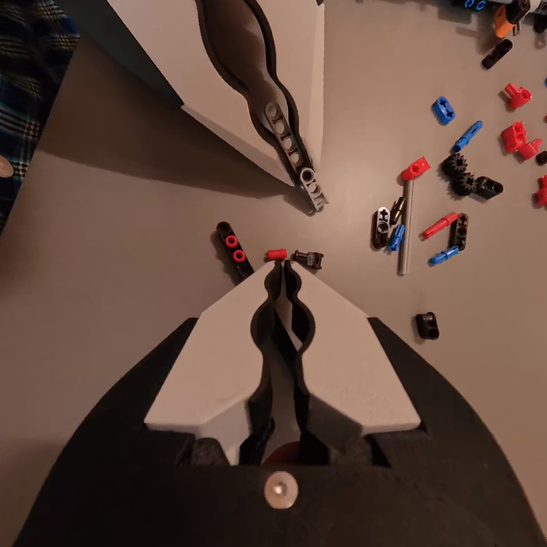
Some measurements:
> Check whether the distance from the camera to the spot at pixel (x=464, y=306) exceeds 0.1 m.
yes
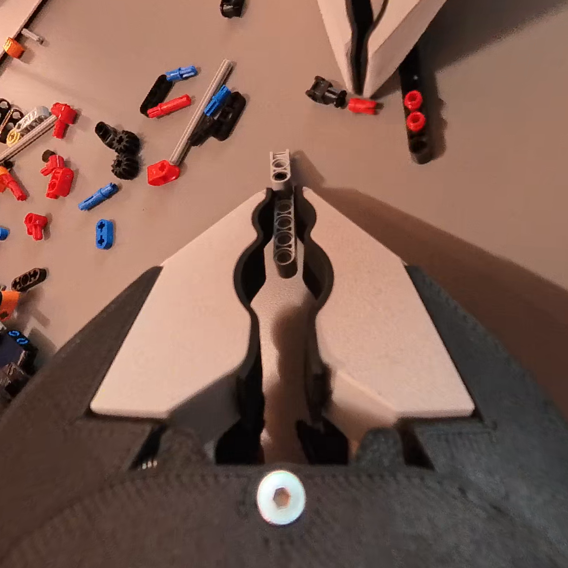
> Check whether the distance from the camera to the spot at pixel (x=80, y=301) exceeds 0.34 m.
no
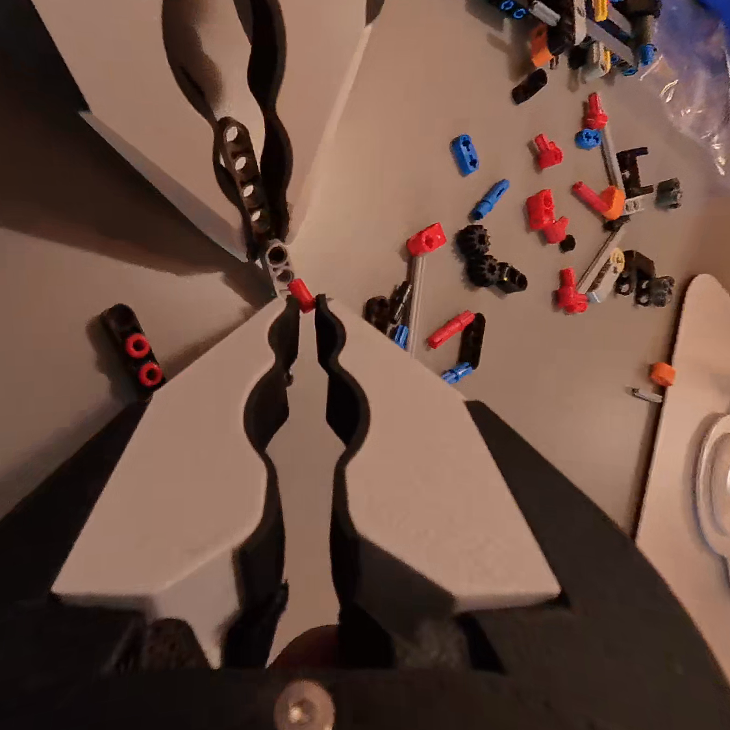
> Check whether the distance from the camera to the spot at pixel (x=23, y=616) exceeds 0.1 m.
no
